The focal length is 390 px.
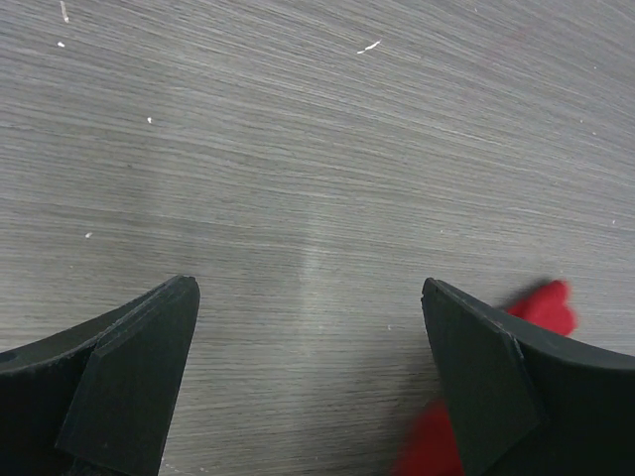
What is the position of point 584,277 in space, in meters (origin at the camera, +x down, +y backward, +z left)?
(0.036, -0.372, -0.257)

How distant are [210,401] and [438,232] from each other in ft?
0.658

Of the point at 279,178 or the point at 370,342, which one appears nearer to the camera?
the point at 279,178

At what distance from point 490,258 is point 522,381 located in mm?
265

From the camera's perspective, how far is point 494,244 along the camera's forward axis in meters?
0.325

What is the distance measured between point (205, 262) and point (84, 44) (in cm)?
13.5

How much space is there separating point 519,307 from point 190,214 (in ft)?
0.920

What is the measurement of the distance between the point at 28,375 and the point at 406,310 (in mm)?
257

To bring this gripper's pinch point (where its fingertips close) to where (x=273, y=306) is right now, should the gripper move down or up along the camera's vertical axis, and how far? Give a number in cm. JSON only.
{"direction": "down", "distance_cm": 2.5}

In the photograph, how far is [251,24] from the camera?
0.243 metres

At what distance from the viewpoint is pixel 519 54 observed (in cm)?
33.5

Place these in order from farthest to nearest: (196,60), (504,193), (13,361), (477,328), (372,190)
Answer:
(504,193) > (372,190) > (196,60) > (477,328) > (13,361)

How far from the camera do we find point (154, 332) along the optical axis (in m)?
0.109

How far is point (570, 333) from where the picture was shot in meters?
0.364

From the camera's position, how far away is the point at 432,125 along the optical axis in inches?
11.77

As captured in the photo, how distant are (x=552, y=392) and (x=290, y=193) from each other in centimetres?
20.2

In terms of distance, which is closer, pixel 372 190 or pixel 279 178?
pixel 279 178

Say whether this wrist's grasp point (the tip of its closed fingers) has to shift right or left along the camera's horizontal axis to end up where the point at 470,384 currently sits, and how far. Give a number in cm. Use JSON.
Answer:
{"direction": "right", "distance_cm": 4.5}

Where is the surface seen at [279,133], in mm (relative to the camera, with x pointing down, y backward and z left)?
(-69, -251, 25)

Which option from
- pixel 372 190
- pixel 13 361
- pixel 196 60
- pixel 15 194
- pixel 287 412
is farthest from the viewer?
pixel 372 190

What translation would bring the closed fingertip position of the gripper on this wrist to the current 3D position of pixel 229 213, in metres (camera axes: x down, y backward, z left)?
(-0.034, -0.090, 0.051)

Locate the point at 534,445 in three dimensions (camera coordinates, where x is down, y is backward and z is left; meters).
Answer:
(0.041, -0.076, -0.043)

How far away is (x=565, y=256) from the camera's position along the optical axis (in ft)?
1.183

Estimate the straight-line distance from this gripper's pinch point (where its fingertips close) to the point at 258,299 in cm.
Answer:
10.5

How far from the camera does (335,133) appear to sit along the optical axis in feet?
0.876

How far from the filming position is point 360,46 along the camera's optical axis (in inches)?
10.77

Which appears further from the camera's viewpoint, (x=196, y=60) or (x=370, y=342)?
(x=370, y=342)
